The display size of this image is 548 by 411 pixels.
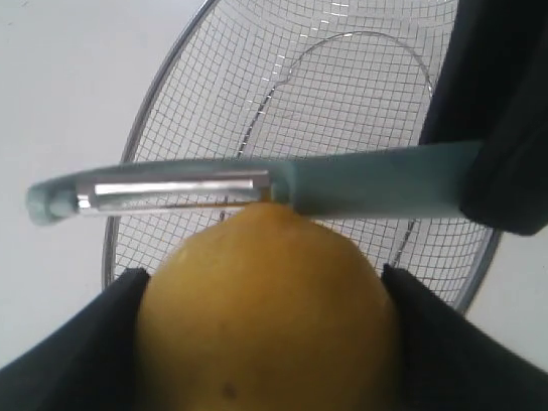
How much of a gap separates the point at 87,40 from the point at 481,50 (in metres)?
0.417

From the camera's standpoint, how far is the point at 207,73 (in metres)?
0.344

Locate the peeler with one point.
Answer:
[241, 188]

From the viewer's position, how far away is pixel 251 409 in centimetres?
8.5

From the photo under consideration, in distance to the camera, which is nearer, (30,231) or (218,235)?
(218,235)

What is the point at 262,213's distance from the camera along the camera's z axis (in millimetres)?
103

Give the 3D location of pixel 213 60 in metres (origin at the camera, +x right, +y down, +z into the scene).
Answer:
(-0.043, -0.102, 0.343)

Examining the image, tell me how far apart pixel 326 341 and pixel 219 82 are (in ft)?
0.948

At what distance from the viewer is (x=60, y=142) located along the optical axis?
1.377ft

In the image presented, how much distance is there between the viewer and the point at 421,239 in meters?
0.294

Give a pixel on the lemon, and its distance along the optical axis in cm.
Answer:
(265, 324), 8.7 cm

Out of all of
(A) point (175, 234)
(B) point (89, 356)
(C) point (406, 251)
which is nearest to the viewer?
(B) point (89, 356)

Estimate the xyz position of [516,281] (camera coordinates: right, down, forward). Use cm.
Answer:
(12.8, 4.0, 27.2)

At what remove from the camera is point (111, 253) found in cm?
28.8

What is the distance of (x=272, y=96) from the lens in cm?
35.1

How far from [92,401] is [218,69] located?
29.6 cm

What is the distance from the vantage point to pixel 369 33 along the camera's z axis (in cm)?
33.7
